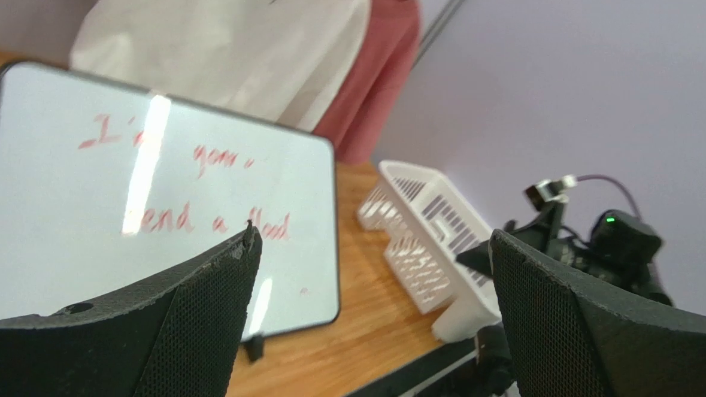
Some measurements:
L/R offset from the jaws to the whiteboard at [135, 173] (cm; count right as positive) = -26.5
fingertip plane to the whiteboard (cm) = 19.7
